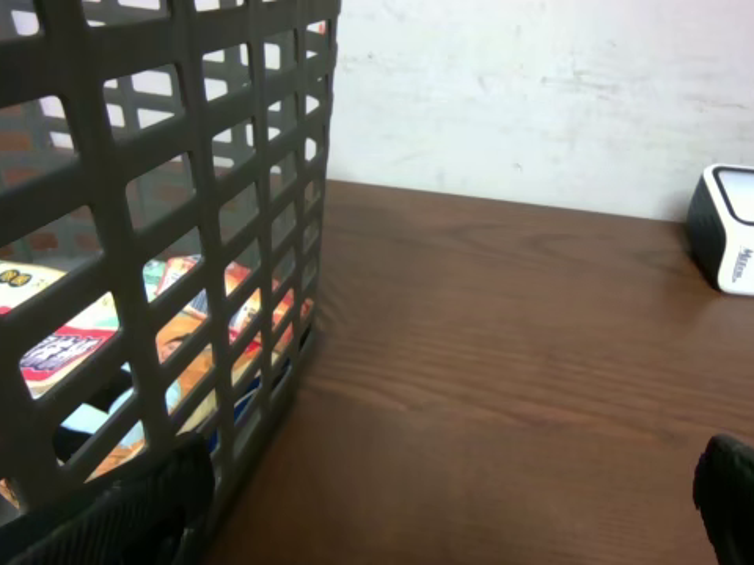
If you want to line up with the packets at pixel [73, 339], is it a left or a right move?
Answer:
Left
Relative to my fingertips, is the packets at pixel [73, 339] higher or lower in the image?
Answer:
Higher
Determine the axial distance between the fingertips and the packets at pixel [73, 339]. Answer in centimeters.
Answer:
14 cm
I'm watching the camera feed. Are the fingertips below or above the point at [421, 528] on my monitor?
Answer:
Above
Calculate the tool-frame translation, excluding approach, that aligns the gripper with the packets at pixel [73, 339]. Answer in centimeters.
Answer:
19 cm left, then 6 cm down
